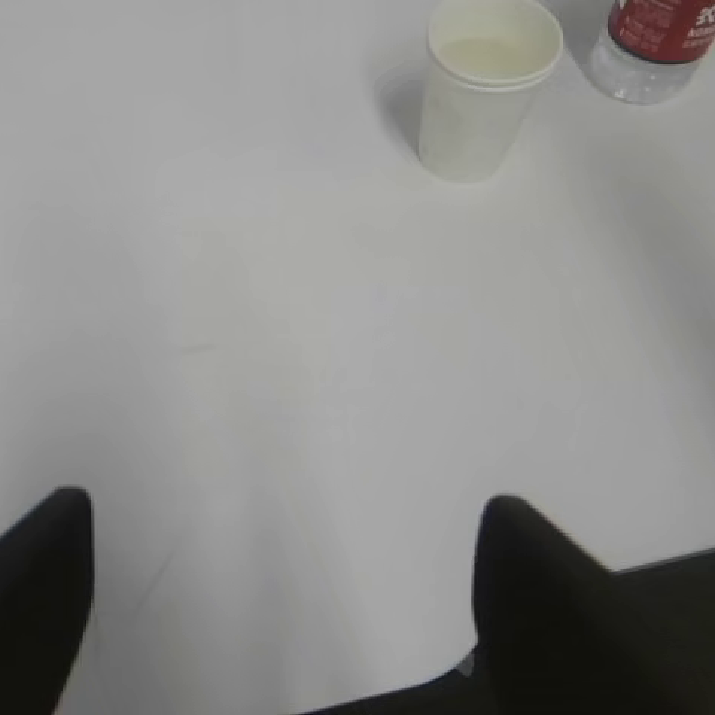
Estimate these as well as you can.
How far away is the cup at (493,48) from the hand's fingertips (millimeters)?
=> 341 millimeters
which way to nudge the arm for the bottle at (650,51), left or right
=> Right
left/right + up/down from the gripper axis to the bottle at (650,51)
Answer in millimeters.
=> 213 millimeters to the right / 71 millimeters up
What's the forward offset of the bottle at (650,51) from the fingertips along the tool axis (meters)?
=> 0.363 meters
